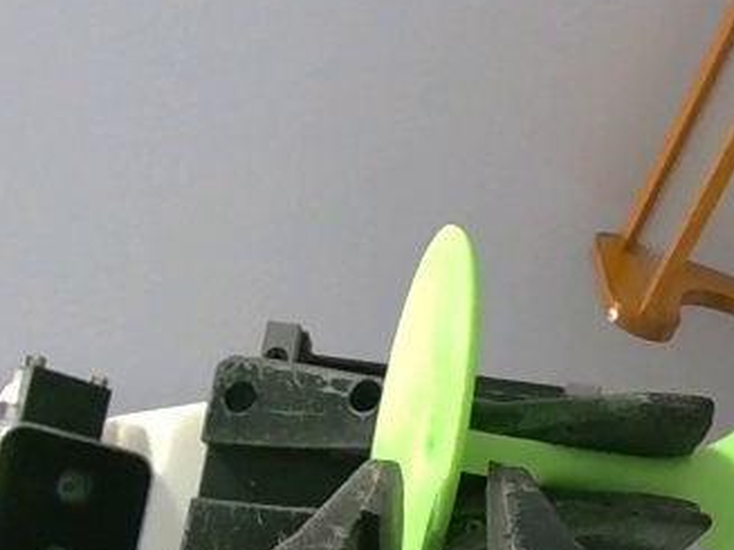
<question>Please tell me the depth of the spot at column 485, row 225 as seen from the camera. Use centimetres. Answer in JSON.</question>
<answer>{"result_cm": 60.3}</answer>
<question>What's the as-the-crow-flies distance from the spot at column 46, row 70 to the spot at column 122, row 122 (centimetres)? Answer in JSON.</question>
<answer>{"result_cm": 4.9}</answer>
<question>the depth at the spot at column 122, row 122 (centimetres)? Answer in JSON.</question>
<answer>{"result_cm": 60.2}</answer>
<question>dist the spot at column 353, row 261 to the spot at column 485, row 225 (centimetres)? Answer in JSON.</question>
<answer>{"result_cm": 8.6}</answer>
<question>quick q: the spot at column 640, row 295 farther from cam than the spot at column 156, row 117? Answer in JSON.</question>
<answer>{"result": false}</answer>
